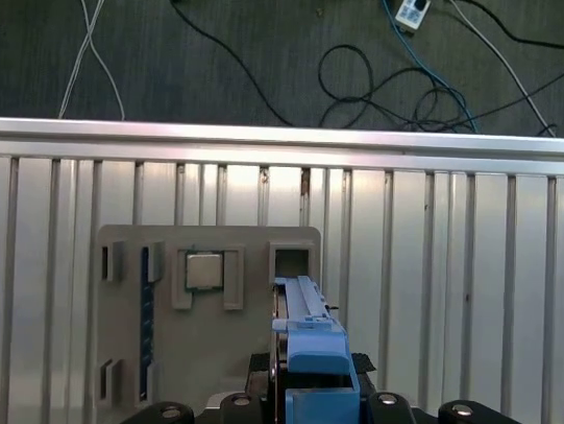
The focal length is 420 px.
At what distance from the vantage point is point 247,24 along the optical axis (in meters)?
1.250

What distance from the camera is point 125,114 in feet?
4.077

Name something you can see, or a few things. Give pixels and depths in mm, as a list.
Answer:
- holder plate (127, 324): 382 mm
- disk (303, 314): 159 mm
- processor chip (201, 269): 376 mm

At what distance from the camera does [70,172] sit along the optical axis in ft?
1.292

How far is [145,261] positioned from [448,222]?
28.7 centimetres

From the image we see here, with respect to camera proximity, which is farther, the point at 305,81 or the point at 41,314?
the point at 305,81

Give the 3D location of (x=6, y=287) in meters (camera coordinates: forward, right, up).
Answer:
(0.392, -0.264, -0.073)

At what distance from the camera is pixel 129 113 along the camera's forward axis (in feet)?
4.077

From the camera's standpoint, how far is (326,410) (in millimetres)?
115

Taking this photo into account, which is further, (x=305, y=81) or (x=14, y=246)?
(x=305, y=81)

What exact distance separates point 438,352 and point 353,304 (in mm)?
94

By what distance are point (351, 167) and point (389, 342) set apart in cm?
17.0

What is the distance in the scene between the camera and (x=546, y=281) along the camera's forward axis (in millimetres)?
400

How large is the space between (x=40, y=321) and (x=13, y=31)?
4.046ft

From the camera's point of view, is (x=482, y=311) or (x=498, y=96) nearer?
(x=482, y=311)

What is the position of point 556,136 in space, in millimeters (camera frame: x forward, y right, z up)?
(1264, 843, 233)

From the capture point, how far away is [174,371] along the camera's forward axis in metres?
0.382

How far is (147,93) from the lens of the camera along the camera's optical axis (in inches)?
49.02
